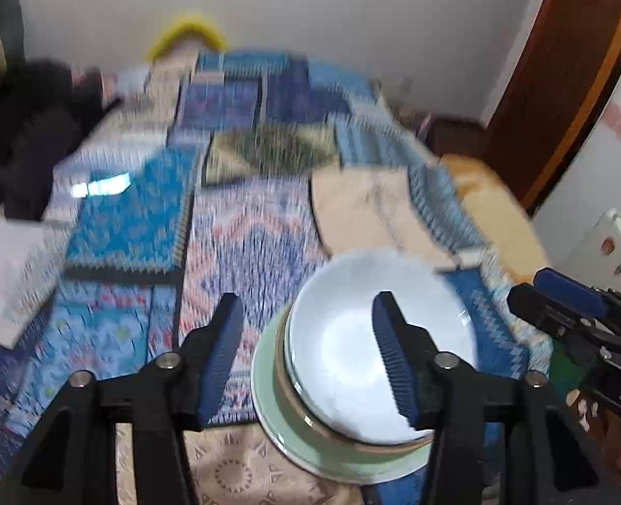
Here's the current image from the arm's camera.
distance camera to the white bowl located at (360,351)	9.5 inches
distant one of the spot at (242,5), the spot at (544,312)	the spot at (242,5)
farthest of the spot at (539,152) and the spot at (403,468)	the spot at (539,152)
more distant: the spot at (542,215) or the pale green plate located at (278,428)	the spot at (542,215)
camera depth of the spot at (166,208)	15.5 inches
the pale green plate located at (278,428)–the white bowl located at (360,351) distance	3.5 inches
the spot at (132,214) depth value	14.9 inches
